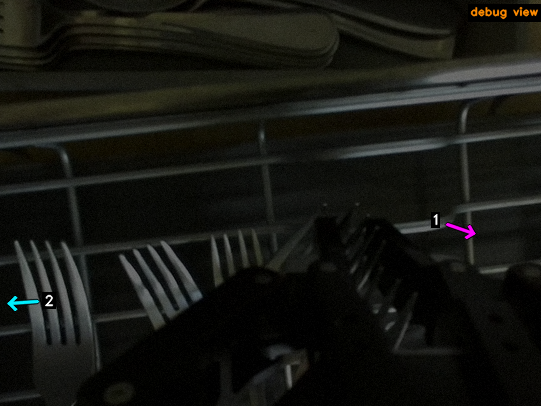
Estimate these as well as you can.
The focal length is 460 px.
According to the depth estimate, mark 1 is 22.3 centimeters from the camera.
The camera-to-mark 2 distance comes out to 21.0 centimeters.
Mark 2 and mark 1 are 22.1 centimeters apart.
